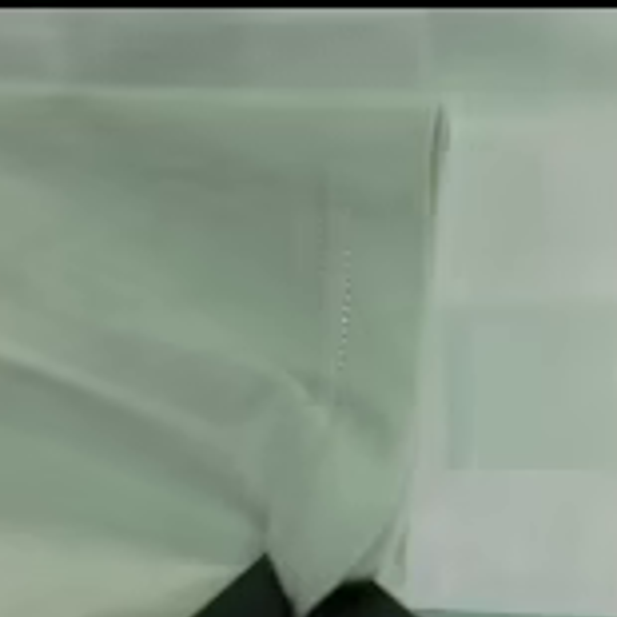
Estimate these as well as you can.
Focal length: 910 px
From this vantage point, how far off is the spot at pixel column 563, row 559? about 9.4 inches
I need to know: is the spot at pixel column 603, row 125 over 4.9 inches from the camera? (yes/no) yes
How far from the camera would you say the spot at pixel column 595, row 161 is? about 8.2 inches
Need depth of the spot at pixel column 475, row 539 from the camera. about 9.5 inches
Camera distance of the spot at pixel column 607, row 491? about 9.1 inches
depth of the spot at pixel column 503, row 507 about 9.3 inches
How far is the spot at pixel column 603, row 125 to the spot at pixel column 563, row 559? about 4.4 inches
